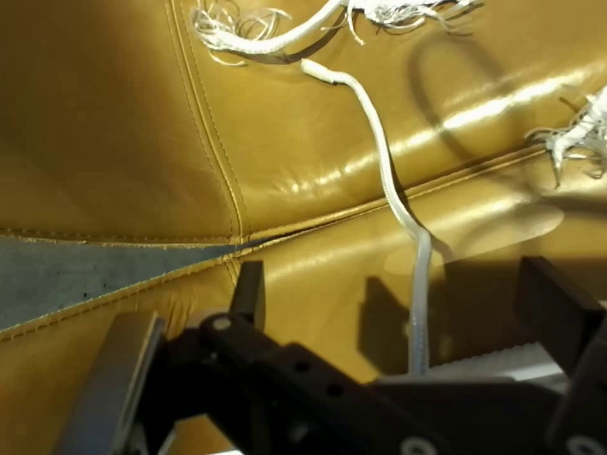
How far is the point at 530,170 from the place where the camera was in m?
0.266

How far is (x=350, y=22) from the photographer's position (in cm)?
31.3

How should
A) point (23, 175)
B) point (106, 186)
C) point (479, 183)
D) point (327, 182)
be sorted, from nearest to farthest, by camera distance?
point (23, 175)
point (106, 186)
point (479, 183)
point (327, 182)

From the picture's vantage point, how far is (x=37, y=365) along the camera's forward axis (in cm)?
21.8

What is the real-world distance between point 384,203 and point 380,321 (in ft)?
0.252

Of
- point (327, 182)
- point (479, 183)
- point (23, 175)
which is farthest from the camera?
point (327, 182)

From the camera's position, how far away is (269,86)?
33.0cm

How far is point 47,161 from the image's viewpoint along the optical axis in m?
0.227

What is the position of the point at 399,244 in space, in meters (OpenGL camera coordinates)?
(0.061, -0.011, -0.295)

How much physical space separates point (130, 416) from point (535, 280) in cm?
12.2

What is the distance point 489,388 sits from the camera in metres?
0.088

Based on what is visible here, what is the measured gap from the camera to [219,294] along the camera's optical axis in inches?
11.99

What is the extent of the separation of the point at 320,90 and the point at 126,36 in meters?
0.136

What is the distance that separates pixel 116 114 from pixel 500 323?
25.8 cm

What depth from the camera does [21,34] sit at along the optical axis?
0.250 m

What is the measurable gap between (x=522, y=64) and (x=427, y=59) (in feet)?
0.182

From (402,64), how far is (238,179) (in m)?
0.131

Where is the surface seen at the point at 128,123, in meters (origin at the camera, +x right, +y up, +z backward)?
(-0.104, 0.062, -0.279)

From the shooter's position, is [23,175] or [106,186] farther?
[106,186]

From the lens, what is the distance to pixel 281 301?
0.317 metres

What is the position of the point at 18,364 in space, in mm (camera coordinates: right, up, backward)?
(-129, -62, -212)

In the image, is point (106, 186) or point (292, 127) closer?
point (106, 186)
